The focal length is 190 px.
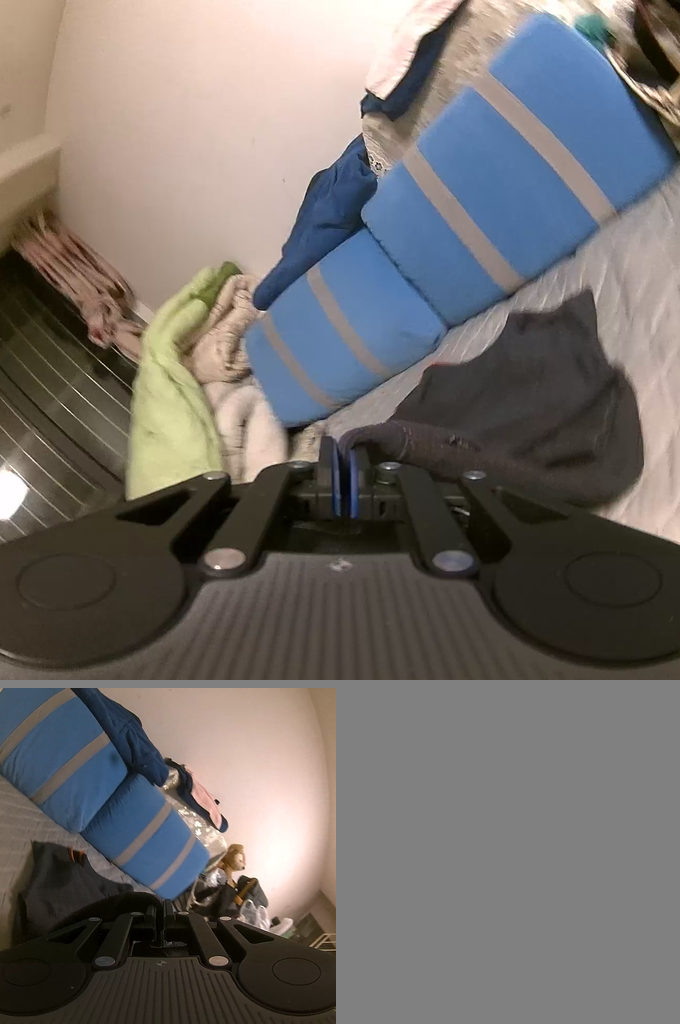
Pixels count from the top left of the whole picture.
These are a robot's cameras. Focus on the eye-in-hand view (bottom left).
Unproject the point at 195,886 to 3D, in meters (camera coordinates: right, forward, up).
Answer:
(0.138, 0.947, -0.152)

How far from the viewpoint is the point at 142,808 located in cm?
66.7

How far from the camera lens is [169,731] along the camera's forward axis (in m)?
0.823

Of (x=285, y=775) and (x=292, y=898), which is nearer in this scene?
(x=285, y=775)

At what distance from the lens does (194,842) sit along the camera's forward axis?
0.875 m

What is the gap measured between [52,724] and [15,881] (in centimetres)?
43.5

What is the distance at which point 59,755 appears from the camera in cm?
43.3

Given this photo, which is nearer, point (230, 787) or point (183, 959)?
point (183, 959)

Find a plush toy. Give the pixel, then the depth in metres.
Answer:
(236, 859), 1.225 metres

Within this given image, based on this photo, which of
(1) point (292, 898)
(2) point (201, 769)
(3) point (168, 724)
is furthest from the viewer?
(1) point (292, 898)

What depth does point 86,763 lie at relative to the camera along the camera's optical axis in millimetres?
499

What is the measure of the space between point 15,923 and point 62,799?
400mm

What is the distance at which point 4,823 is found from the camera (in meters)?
0.320

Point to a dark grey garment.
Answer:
(59, 884)

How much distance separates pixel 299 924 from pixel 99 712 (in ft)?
15.188

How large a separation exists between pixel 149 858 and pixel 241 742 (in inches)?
35.02

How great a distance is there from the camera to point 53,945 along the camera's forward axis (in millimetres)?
60

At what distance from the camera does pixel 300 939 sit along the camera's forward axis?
3.135 metres

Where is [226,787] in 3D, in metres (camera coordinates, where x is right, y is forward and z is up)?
(0.364, 1.093, 0.424)
